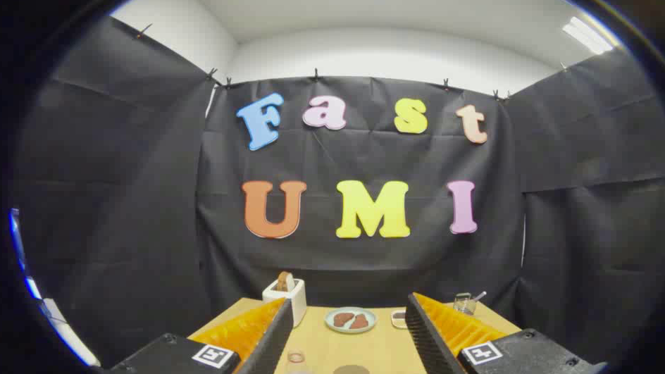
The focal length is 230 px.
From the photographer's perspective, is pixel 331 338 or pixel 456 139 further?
pixel 456 139

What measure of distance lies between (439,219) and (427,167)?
1.026ft

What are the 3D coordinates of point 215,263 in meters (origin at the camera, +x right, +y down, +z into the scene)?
(-0.614, 0.432, 1.028)

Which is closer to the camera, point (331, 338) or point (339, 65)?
point (331, 338)

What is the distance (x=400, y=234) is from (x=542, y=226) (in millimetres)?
843

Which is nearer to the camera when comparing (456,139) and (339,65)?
(456,139)

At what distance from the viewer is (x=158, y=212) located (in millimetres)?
829

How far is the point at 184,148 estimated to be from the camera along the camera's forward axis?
1007 mm

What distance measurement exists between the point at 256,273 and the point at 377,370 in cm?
77.2

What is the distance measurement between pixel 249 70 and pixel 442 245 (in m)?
1.764

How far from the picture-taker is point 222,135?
3.847 feet

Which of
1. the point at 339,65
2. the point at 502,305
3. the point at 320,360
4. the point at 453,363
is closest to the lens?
the point at 453,363

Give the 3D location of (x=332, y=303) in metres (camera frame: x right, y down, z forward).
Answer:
(-0.005, 0.620, 0.953)

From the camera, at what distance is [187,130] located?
3.361 feet

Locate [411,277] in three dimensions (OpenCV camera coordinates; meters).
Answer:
(0.377, 0.488, 0.977)

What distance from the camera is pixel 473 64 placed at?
1.314 meters

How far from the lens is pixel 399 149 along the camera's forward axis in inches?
45.18

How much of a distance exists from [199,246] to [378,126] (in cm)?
119.0

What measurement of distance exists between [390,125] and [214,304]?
4.838 ft

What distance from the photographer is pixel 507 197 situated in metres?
1.041

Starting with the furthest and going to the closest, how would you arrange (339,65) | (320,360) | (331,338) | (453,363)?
(339,65) → (331,338) → (320,360) → (453,363)

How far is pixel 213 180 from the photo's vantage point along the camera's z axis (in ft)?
3.607

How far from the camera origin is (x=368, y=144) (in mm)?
1159
